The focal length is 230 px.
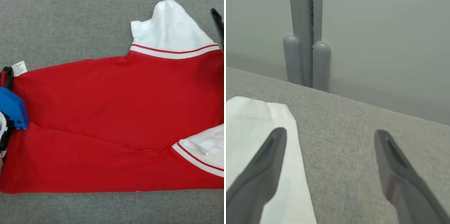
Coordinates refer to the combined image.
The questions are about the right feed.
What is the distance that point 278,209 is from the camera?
0.15 metres

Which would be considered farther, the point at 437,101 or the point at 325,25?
the point at 437,101

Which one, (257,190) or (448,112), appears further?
(448,112)

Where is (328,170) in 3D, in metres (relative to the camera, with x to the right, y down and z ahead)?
(-0.008, 0.047, 0.179)

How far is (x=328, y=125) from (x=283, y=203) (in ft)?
0.28

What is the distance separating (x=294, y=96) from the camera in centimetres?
24.1

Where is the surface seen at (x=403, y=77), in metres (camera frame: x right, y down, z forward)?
(0.140, -0.074, 0.486)

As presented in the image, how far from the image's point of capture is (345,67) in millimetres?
514

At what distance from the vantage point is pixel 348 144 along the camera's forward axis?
201 mm

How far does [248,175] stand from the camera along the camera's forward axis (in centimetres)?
7.8

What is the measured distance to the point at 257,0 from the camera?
438mm

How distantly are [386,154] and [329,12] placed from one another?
1.294ft

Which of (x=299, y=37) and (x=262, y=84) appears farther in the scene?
(x=299, y=37)

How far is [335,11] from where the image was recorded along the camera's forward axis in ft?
1.38

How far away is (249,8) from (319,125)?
365 mm

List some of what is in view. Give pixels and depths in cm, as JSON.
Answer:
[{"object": "narrow grey upright post", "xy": [305, 16], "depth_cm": 44.7}]

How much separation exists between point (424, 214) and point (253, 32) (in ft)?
1.72

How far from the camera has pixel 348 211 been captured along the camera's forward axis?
158 mm
